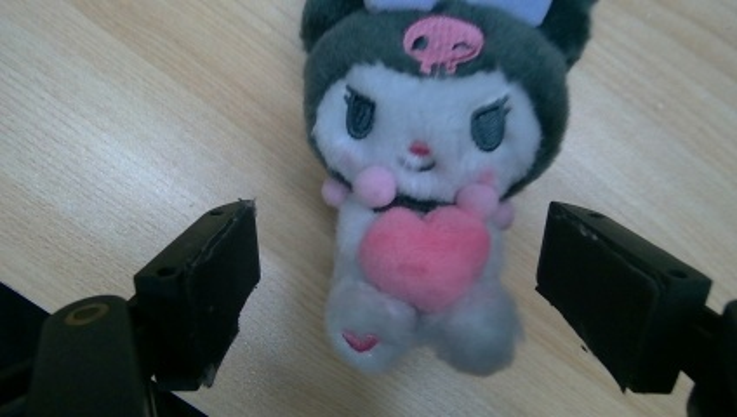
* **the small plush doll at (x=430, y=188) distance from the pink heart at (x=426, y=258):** 1.8 cm
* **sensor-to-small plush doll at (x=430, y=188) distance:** 9.4 cm
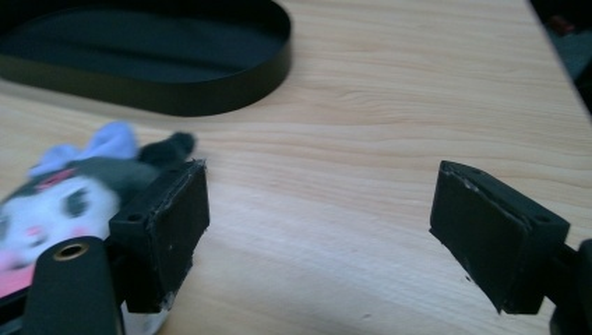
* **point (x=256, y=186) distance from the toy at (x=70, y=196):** 9.0 cm
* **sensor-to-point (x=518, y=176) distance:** 18.5 cm
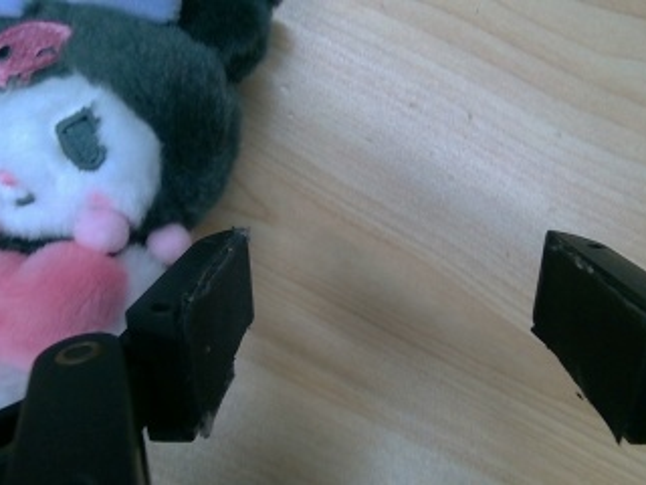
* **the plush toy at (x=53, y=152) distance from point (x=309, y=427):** 10.1 cm
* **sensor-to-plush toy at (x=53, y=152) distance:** 9.0 cm
